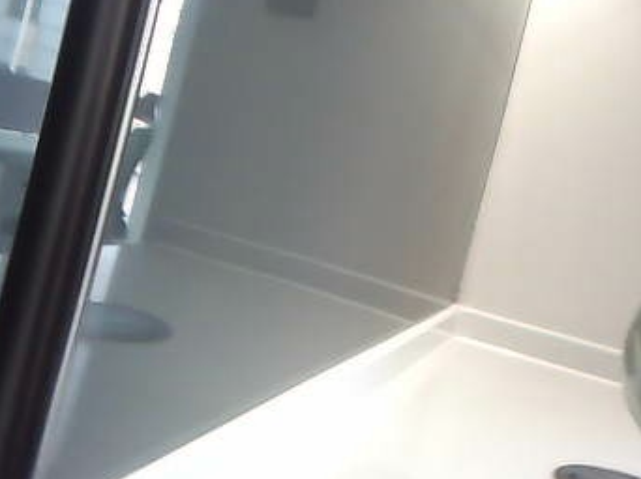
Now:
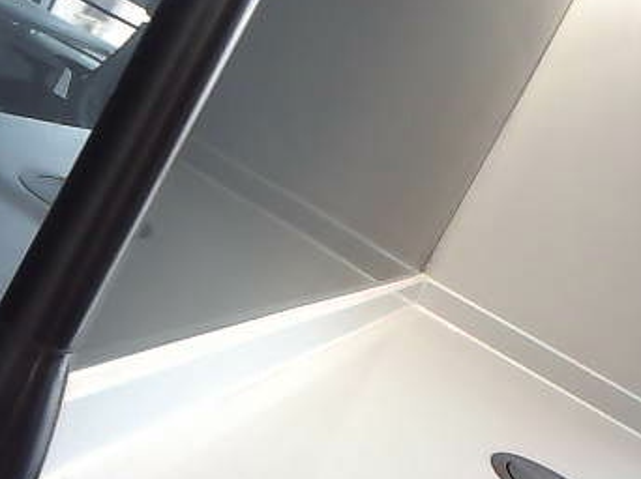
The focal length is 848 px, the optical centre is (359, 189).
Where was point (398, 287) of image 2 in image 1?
[433, 323]
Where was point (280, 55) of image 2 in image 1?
[233, 136]
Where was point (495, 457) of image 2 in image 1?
[559, 472]
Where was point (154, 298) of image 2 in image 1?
[170, 401]
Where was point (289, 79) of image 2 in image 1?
[251, 156]
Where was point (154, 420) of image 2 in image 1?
out of view
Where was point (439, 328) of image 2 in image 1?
[486, 354]
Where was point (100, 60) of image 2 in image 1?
hidden
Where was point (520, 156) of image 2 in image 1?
[520, 165]
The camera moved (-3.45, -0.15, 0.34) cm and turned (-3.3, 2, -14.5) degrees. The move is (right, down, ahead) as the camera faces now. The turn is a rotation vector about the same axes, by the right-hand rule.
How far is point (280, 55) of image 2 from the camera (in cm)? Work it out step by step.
Match in image 1: (233, 136)
Lens distortion: small
Without the rotation = (233, 136) rotated by (3.3, -2, 14.5) degrees = (226, 53)
Shift in x = 226 - 280 = -54 px
Pixels from centre = 226 - 359 = -133 px
Depth = (focal length × move right - pixels from centre × move ahead) / shift = (848 × (-3.45) - (-133) × 0.34) / (-54) = (-2925.6 - (-45.22)) / (-54) = -2880.38 / (-54) = 53.3 cm
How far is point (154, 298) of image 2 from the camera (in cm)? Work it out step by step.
Match in image 1: (170, 401)
Lens distortion: small
Without the rotation = (170, 401) rotated by (3.3, -2, 14.5) degrees = (100, 295)
Shift in x = 100 - 154 = -54 px
Pixels from centre = 100 - 359 = -259 px
Depth = (focal length × move right - pixels from centre × move ahead) / shift = (848 × (-3.45) - (-259) × 0.34) / (-54) = (-2925.6 - (-88.06)) / (-54) = -2837.54 / (-54) = 52.5 cm
